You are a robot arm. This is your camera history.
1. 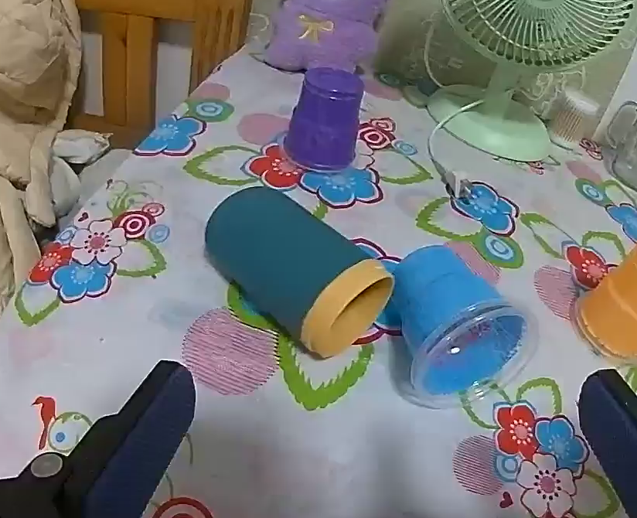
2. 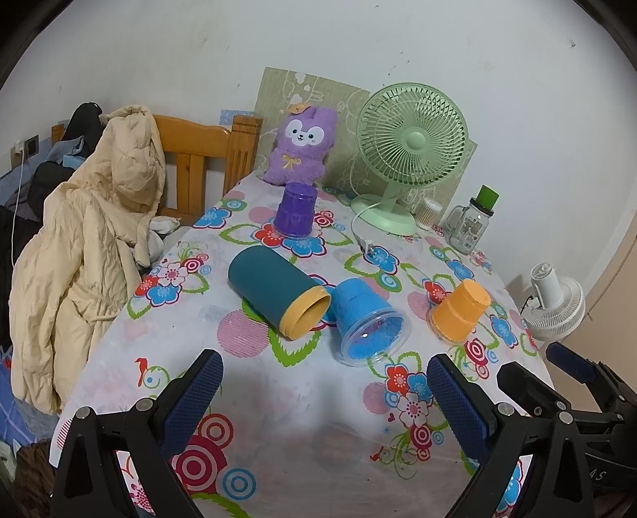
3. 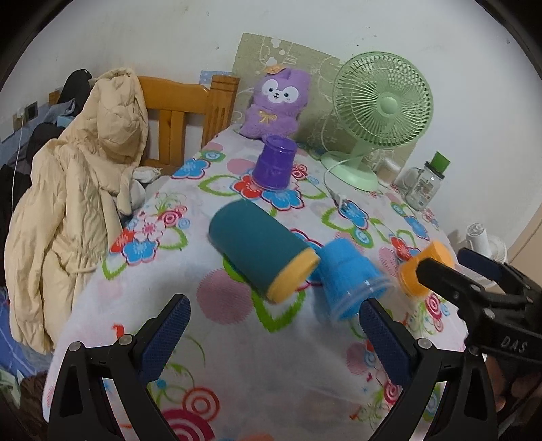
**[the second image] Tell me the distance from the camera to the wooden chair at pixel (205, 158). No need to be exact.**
61 cm, roughly.

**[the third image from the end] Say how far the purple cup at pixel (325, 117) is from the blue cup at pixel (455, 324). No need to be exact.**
That's roughly 22 cm.

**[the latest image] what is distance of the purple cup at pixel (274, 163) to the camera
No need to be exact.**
Looks like 31 cm.

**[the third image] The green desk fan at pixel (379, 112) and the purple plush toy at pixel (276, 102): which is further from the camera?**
The purple plush toy is farther.

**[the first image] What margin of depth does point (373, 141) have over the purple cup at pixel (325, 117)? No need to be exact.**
Roughly 10 cm farther from the camera.

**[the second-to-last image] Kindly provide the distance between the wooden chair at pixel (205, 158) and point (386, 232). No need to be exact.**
~52 cm

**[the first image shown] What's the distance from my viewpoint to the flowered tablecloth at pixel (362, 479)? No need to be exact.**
Approximately 22 cm.

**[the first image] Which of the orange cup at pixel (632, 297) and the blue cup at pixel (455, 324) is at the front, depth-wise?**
The blue cup is closer.

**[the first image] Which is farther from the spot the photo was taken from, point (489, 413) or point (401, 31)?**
That's point (401, 31).

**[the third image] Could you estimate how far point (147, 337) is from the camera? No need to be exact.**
Somewhere near 7 cm.

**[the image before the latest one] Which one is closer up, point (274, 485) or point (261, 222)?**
The nearer one is point (274, 485).

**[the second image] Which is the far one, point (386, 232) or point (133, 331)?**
Point (386, 232) is further.

